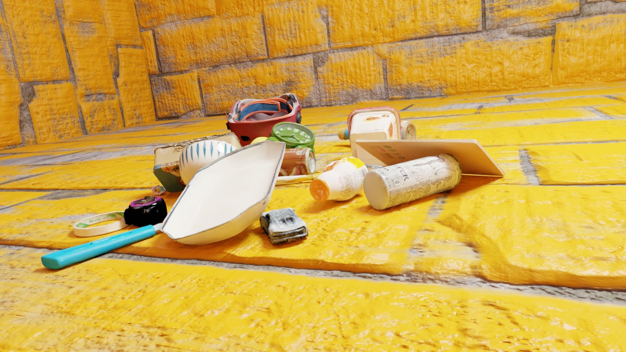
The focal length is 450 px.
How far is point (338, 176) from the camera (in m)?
0.66
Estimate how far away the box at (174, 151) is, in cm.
87.3
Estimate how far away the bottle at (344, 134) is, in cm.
116.2
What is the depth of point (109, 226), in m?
0.70
